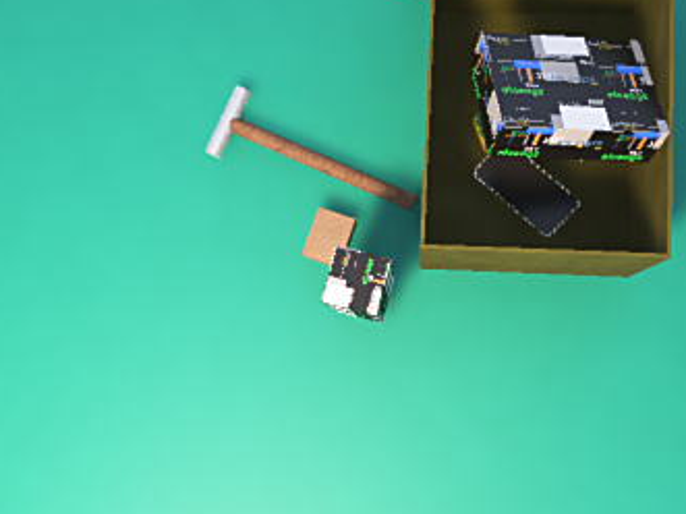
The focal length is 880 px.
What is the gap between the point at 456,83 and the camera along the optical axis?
133.9cm

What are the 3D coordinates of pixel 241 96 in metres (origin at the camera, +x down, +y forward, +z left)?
(-0.245, 1.341, 0.155)

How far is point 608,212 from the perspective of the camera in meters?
1.29

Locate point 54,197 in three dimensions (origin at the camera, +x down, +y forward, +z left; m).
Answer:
(-0.093, 1.372, 0.453)

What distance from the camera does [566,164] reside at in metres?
1.31

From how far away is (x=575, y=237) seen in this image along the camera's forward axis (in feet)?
4.25

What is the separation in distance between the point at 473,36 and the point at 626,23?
0.742 feet

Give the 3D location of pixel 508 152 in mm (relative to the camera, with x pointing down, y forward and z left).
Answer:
(-129, 1094, -205)

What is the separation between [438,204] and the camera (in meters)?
1.32

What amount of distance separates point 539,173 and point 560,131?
0.19m

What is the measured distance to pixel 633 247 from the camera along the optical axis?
124.0cm

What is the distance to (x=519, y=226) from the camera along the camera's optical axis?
1.30 meters

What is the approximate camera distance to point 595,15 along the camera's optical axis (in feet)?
4.38

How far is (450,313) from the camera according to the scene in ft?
4.26
